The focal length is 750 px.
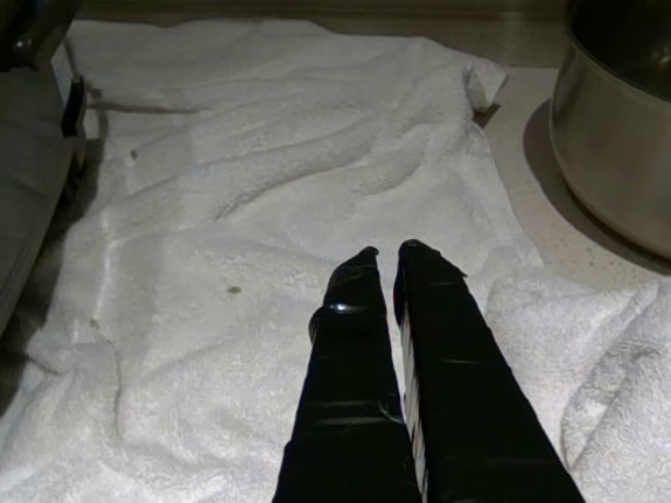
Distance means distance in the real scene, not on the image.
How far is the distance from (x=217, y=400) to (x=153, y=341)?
0.056m

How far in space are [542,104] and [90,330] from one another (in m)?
0.387

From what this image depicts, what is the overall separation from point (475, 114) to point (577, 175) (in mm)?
136

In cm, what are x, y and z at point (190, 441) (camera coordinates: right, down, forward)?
(-6.8, 9.0, 35.0)

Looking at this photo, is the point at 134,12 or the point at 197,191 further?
the point at 134,12

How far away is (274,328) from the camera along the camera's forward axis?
0.405 meters

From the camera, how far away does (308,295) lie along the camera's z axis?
0.424m

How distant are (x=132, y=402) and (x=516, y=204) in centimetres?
28.3

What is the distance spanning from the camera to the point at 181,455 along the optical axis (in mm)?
345

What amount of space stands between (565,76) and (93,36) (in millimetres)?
388

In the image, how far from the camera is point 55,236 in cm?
45.6

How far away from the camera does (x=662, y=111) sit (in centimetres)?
39.5

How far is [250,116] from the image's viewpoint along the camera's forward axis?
0.557 metres

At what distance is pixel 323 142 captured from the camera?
53.5 centimetres

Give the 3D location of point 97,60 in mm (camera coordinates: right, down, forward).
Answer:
(-190, -152, 612)

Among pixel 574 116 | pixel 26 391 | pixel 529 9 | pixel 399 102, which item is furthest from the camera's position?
pixel 529 9

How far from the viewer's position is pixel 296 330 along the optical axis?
15.86 inches

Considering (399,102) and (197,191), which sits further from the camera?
(399,102)

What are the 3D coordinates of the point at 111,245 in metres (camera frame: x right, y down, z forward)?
(-0.133, -0.003, 0.450)

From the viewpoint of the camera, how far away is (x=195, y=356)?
1.272ft

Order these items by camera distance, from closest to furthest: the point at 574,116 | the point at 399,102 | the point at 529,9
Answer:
the point at 574,116 < the point at 399,102 < the point at 529,9

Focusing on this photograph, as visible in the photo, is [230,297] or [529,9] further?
[529,9]

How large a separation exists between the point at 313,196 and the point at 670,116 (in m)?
0.220
